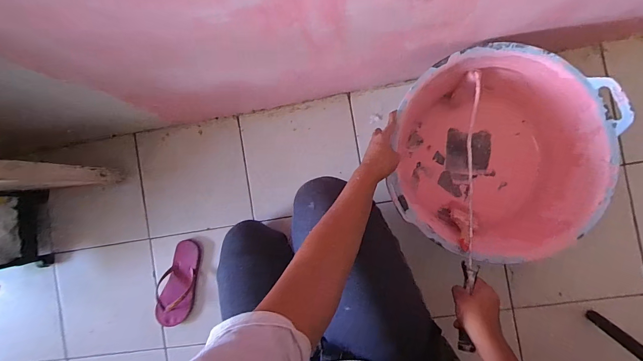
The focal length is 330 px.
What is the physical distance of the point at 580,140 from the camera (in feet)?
2.192

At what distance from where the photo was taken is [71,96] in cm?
74.7

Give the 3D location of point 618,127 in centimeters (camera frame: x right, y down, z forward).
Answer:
(55.1, -9.9, 60.8)

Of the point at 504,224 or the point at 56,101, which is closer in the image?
the point at 56,101

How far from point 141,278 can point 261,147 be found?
2.000ft

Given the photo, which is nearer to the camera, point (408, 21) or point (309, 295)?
point (309, 295)

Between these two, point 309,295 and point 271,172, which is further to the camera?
point 271,172

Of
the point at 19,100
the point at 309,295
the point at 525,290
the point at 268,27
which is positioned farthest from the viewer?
the point at 525,290

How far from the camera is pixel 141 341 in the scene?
1.109 meters

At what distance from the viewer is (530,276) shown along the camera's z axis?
813mm

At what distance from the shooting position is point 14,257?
2.928 ft

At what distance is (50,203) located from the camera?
0.892m

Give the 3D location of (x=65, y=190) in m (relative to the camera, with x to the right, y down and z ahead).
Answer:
(-0.696, 0.027, 0.893)

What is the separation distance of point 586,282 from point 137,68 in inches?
46.04

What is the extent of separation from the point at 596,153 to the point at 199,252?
0.946 meters

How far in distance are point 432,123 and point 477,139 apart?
114mm

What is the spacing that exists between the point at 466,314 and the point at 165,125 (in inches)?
34.04

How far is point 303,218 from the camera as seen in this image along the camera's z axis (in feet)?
1.904

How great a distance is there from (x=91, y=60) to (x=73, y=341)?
85.4cm

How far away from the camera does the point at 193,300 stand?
914mm

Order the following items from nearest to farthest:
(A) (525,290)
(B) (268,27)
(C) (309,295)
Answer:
(C) (309,295) → (B) (268,27) → (A) (525,290)

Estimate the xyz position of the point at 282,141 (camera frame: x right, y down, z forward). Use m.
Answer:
(-0.105, -0.105, 0.878)

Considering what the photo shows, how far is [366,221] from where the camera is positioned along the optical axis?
53.0 cm
